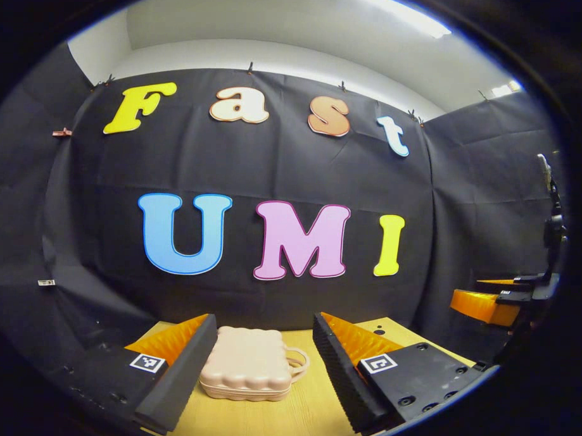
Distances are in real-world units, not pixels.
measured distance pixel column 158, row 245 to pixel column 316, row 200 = 59.4 cm
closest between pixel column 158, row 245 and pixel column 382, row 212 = Pixel column 158, row 245
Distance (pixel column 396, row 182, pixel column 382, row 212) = 18.8 cm
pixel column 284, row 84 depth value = 72.9 cm
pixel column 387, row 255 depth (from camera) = 83.9 cm
